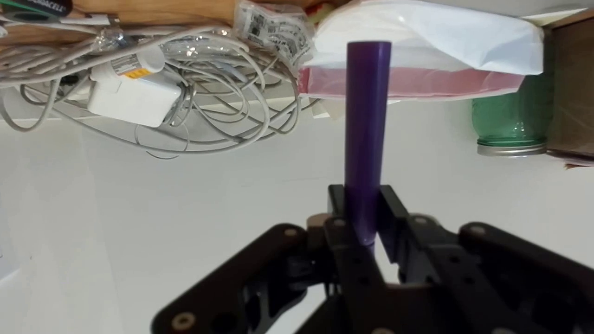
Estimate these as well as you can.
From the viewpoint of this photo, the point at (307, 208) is 535 millimeters away.
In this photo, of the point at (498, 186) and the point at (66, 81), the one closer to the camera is the point at (66, 81).
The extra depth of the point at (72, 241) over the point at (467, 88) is 135 millimeters.
